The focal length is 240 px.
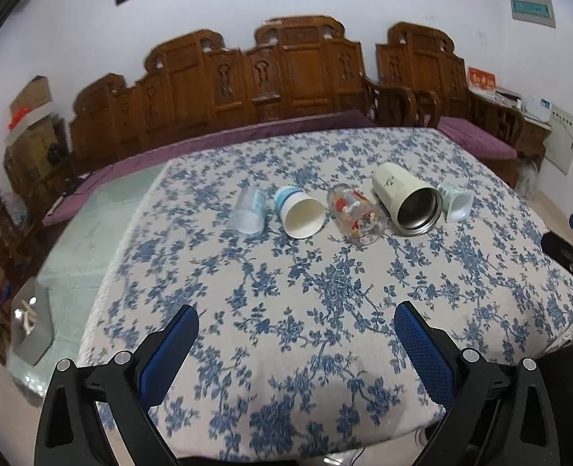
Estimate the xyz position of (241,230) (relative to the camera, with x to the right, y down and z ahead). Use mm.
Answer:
(-78, -4, 420)

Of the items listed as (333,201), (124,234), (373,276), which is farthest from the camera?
(124,234)

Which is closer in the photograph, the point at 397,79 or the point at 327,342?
the point at 327,342

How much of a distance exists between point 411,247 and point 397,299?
0.105 m

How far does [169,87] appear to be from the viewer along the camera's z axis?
46.08 inches

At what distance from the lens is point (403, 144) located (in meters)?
0.647

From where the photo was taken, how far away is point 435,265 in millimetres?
318

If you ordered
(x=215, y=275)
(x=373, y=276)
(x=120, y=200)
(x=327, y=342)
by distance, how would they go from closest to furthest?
(x=327, y=342) < (x=373, y=276) < (x=215, y=275) < (x=120, y=200)

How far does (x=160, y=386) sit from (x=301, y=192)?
0.356 metres

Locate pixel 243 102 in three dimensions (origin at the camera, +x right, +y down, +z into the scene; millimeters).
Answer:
(-258, -754, 1254)

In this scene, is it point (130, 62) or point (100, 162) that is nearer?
point (130, 62)

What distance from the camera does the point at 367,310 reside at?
286 millimetres

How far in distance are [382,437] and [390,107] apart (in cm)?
116.3

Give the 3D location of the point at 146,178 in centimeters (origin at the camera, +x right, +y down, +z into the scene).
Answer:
(-46.9, -18.2, 70.0)

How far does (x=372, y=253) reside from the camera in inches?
14.01

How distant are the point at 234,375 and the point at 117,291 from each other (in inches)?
10.83

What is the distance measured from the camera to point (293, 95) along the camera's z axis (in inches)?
48.96

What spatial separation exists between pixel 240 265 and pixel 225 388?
0.616 feet

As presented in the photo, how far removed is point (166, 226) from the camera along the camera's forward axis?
475 millimetres

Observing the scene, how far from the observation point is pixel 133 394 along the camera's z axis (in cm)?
5.0

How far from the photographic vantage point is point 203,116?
127.8cm

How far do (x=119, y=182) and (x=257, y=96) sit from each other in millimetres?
900

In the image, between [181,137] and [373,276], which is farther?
[181,137]
